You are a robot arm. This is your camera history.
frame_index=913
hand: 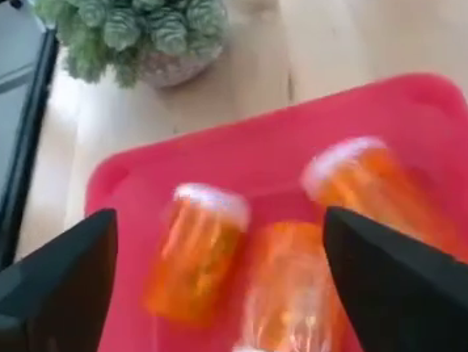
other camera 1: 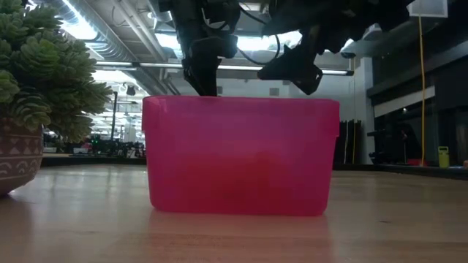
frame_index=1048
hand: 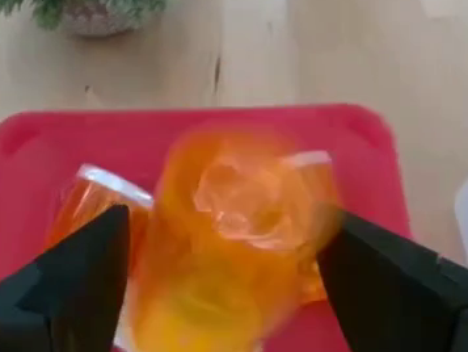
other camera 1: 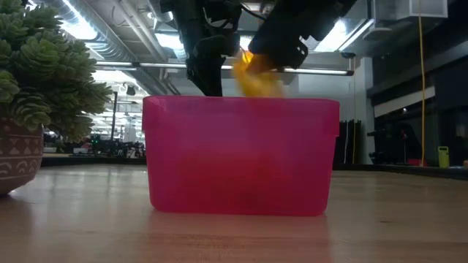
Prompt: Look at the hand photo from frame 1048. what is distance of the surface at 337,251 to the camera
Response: around 99 mm

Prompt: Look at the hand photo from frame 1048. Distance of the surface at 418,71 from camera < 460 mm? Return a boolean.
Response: true

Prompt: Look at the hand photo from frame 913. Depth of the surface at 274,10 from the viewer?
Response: around 331 mm

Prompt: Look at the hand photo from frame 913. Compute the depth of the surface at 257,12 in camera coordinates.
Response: around 336 mm

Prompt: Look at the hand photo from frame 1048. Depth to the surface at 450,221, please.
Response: around 242 mm

